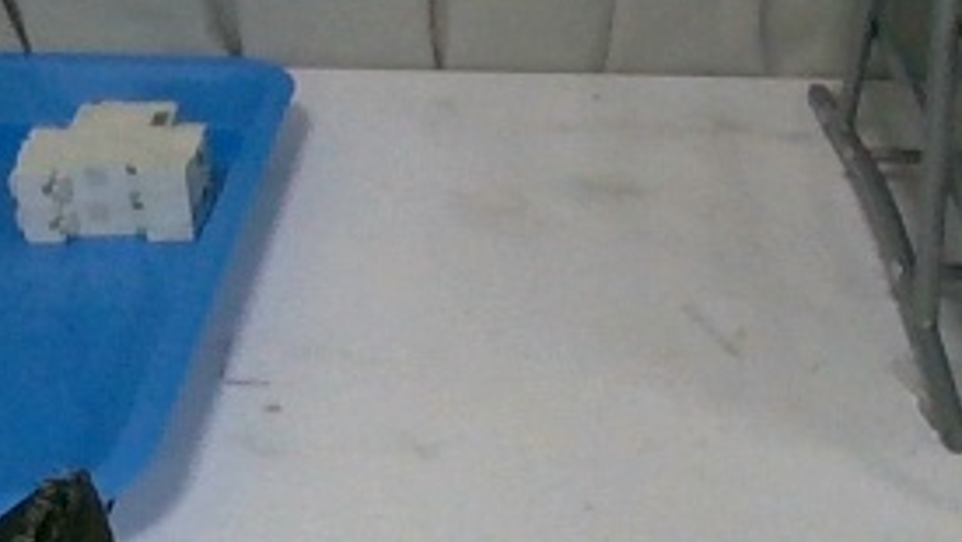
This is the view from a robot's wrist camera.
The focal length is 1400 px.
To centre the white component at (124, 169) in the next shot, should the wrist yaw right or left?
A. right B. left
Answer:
B.
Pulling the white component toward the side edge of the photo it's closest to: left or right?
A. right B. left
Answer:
B.
